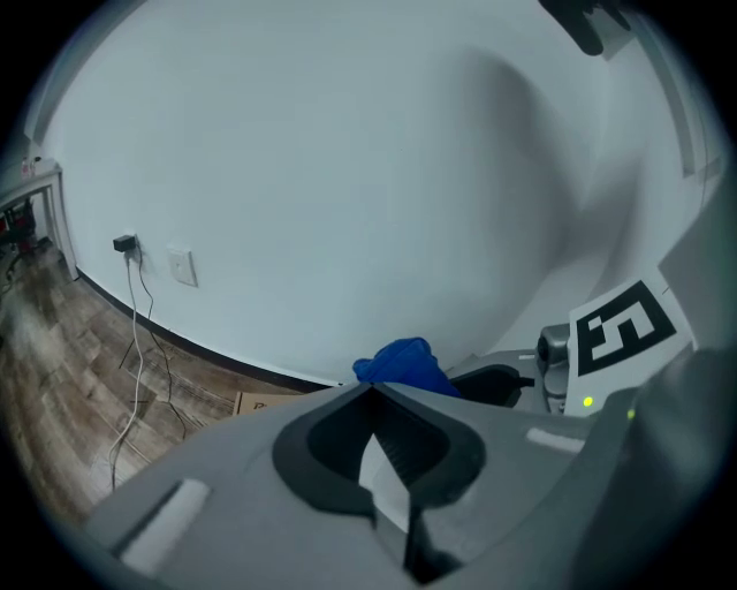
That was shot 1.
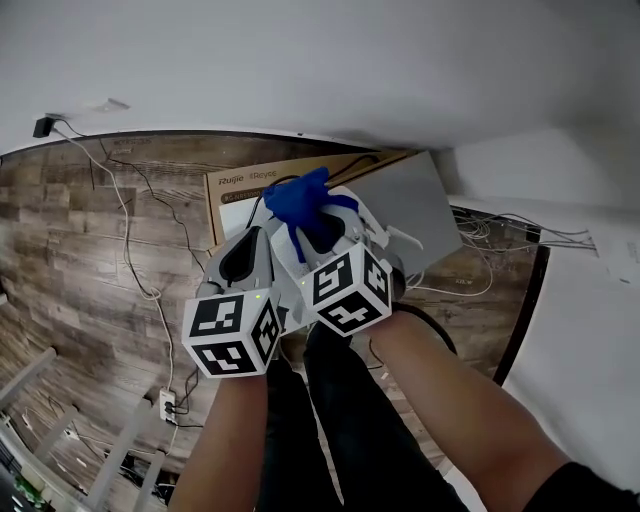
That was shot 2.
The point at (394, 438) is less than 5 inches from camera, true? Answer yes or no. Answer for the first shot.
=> yes
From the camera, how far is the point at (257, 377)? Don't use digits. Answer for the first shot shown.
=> nineteen inches
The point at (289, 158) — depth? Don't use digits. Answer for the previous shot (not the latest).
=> eight inches
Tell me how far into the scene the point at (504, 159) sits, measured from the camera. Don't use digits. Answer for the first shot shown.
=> eight inches
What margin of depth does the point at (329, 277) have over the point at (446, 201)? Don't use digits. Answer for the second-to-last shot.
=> three inches
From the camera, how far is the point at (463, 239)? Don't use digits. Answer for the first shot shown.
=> eleven inches
